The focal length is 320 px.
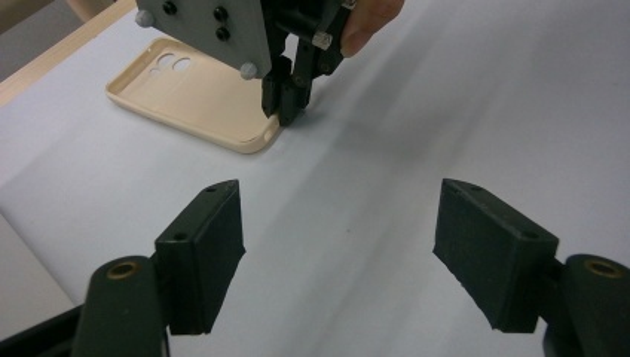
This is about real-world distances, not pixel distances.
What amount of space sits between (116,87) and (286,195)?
0.657 feet

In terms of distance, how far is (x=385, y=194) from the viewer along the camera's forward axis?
19.2 centimetres

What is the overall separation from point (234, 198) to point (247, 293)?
0.096 m

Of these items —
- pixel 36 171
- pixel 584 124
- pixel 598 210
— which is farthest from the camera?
pixel 36 171

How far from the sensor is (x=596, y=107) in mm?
199

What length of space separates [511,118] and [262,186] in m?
0.167

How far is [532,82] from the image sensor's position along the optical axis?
8.57 inches

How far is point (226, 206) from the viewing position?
90 millimetres

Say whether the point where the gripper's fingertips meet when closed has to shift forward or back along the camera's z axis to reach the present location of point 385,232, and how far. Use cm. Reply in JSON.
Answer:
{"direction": "forward", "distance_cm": 6.6}

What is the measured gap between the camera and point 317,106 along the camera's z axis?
0.785ft

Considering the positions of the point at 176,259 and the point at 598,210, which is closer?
the point at 176,259

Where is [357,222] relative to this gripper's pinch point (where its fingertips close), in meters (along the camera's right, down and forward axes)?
(0.015, 0.017, 0.072)

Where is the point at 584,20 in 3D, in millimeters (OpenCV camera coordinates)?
(203, -119, 241)

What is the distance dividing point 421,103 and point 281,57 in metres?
0.100

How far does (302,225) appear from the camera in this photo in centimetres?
19.0

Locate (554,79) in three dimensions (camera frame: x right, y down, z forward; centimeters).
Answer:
(16.3, -6.7, 21.6)

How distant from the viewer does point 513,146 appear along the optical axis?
0.194 metres

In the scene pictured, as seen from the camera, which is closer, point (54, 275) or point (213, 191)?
point (213, 191)

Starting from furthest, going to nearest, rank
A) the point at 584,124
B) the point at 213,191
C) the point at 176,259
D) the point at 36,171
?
the point at 36,171
the point at 584,124
the point at 213,191
the point at 176,259

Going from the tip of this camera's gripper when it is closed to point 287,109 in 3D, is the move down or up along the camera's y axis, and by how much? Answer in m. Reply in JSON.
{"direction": "up", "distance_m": 0.055}

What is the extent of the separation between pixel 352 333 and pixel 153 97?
24.5cm

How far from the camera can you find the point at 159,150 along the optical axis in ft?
0.793

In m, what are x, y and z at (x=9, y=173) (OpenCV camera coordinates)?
(-0.244, -0.004, 0.256)

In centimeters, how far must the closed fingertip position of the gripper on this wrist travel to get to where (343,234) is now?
7.4

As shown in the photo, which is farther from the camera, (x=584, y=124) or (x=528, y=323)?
(x=584, y=124)

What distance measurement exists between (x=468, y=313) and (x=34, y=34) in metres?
2.554

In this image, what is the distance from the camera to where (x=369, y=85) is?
24.2 centimetres
